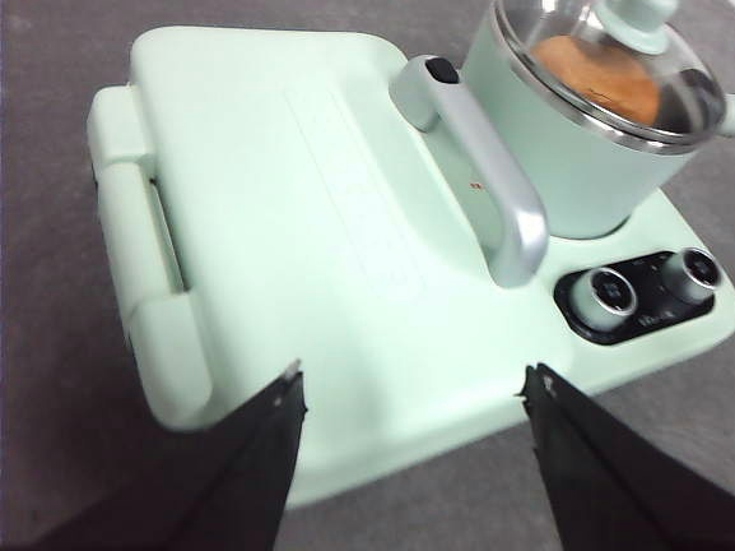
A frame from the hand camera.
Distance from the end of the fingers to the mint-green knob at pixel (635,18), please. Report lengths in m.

The fingertips are 0.283 m from the mint-green knob at pixel (635,18).

